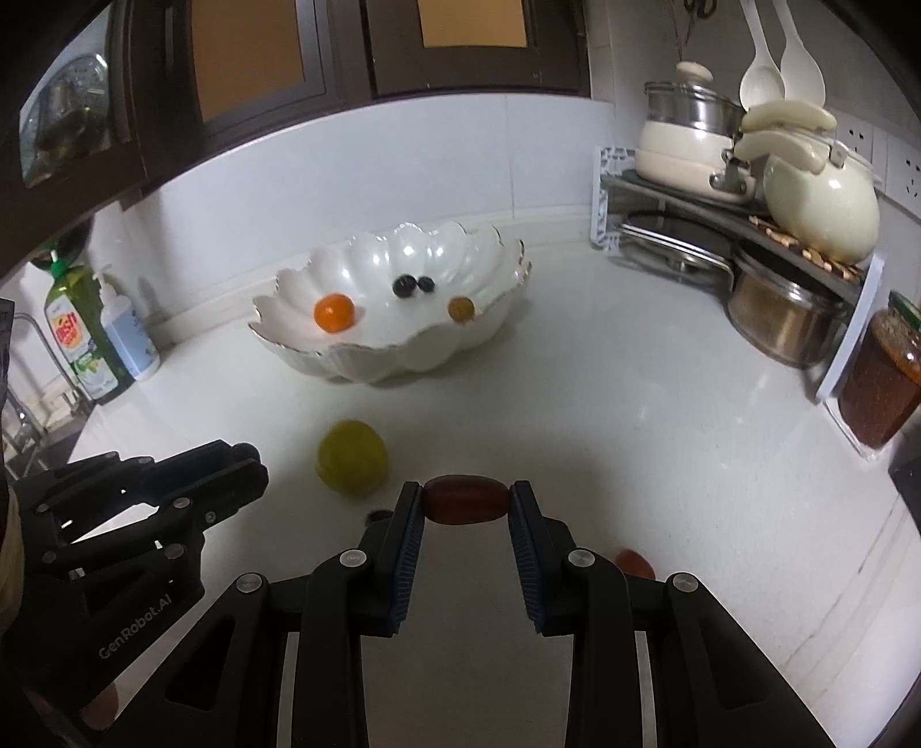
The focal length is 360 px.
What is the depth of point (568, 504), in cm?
20.2
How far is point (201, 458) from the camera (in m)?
0.124
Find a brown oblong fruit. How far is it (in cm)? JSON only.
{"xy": [465, 498], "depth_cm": 11.4}
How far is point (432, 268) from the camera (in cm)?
41.3
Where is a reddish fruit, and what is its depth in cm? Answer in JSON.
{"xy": [635, 563], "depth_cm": 15.7}
